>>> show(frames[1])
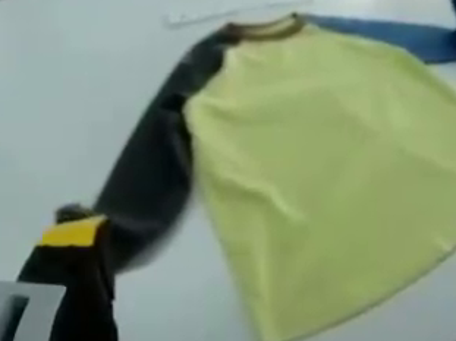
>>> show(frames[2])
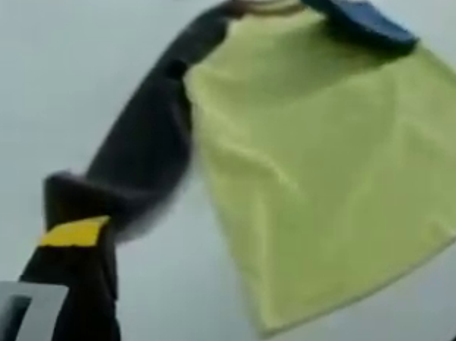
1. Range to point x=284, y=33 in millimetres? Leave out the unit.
375
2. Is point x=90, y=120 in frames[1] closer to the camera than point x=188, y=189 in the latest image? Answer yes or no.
no
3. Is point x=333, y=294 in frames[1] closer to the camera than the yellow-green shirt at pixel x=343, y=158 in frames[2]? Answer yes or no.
yes
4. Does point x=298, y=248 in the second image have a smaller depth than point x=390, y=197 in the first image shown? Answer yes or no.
yes
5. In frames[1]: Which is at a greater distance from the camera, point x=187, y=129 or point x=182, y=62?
point x=182, y=62
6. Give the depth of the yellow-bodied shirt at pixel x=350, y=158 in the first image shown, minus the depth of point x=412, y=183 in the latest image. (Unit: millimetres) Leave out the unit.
50
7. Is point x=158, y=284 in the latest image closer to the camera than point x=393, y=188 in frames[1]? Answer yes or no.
yes
